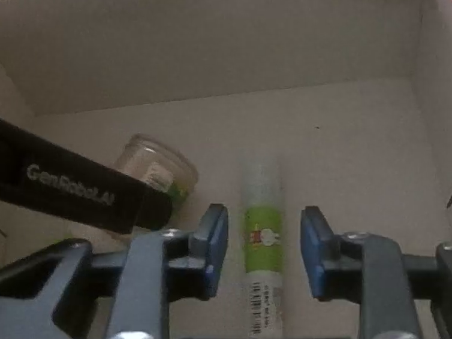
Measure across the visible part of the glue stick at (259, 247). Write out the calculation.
Real size ≈ 1.8 cm
Endpoints: (244, 248), (282, 247)
Size in pixels = sqrt((282 - 244)^2 + (248 - 247)^2) = 38 px
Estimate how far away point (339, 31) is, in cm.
25.7
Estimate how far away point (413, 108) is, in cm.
26.8
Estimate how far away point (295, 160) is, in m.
0.258
